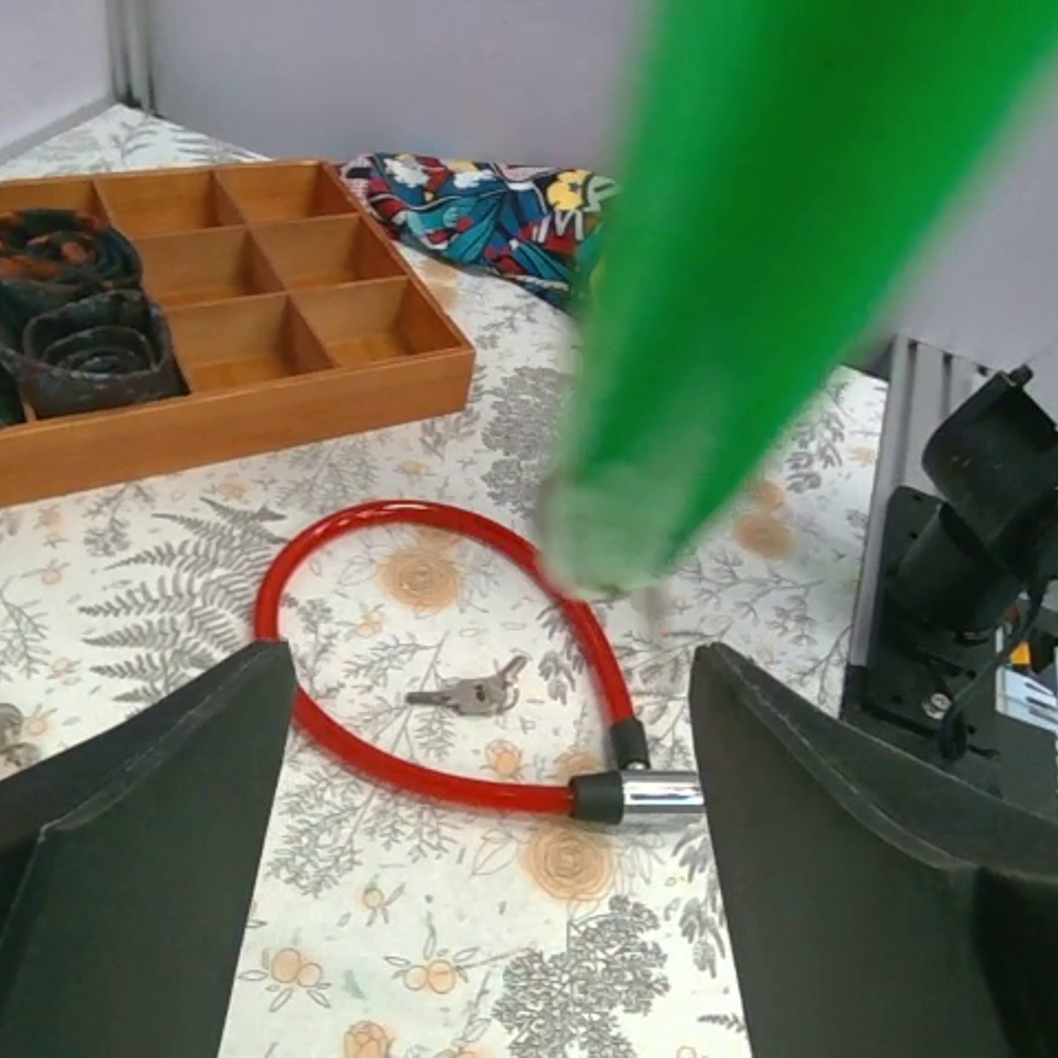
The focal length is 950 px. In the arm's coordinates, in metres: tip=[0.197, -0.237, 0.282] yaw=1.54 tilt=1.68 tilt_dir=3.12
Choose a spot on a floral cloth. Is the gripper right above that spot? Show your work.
Floral cloth: pixel (463, 935)
Where the gripper would land: below the image
Error right in the image ≈ 0.027 m
Error up in the image ≈ 0.075 m
Image right, in the arm's axes = (cos(yaw), sin(yaw)) = (cos(1.54), sin(1.54)) = (0.031, 1.000)
Image up, in the arm's axes = (-sin(yaw), cos(yaw)) = (-1.000, 0.031)
Move = error right · image right + error up · image up = 0.027 · (0.031, 1.000) + 0.075 · (-1.000, 0.031) = (-0.074, 0.029) m
Goal = tip + move = (0.197, -0.237) + (-0.074, 0.029) = (0.123, -0.208) m
Length of the move = √((-0.074)² + 0.029²) = 0.079 m
Lined up (within 0.02 m)? 0.079 ≥ 0.02, so no
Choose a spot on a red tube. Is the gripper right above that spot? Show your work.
Red tube: pixel (433, 783)
Where the gripper would land: below the image
Error right in the image ≈ 0.009 m
Error up in the image ≈ 0.136 m
Image right, in the arm's axes = (cos(yaw), sin(yaw)) = (cos(1.54), sin(1.54)) = (0.031, 1.000)
Image up, in the arm's axes = (-sin(yaw), cos(yaw)) = (-1.000, 0.031)
Move = error right · image right + error up · image up = 0.009 · (0.031, 1.000) + 0.136 · (-1.000, 0.031) = (-0.136, 0.013) m
Goal = tip + move = (0.197, -0.237) + (-0.136, 0.013) = (0.061, -0.224) m
Length of the move = √((-0.136)² + 0.013²) = 0.137 m
Lined up (within 0.02 m)? 0.137 ≥ 0.02, so no
